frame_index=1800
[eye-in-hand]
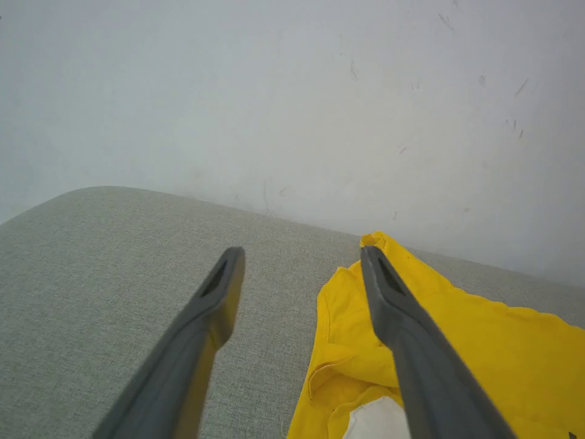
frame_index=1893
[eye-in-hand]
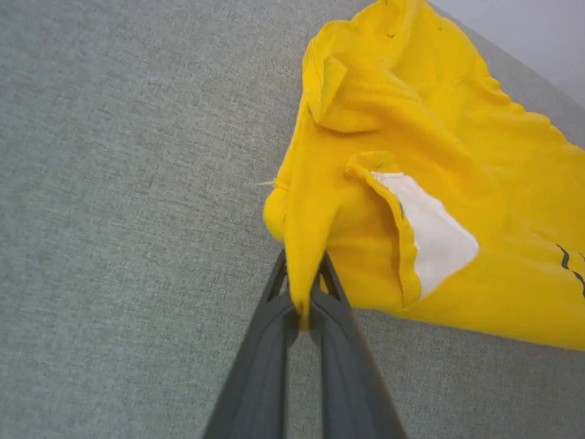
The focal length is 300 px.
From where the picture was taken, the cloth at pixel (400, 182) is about 16.5 cm away.
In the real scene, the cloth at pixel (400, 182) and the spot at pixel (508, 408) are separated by 18.3 cm, point to point.
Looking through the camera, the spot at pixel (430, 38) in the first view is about 43.5 cm away.
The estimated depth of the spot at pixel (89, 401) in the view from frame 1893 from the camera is 13.7 cm.
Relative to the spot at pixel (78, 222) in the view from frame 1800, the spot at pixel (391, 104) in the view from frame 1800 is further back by 8.4 cm.
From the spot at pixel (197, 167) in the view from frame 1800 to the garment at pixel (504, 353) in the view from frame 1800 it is 58.0 cm.
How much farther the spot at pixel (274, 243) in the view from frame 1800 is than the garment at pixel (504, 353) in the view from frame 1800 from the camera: 13.3 cm.
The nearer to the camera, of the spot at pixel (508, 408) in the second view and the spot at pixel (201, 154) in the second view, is the spot at pixel (201, 154) in the second view.
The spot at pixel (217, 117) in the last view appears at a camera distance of 17.8 cm.
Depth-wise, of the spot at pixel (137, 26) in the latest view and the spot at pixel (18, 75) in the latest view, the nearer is the spot at pixel (18, 75) in the latest view.
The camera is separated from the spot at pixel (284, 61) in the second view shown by 20.6 cm.
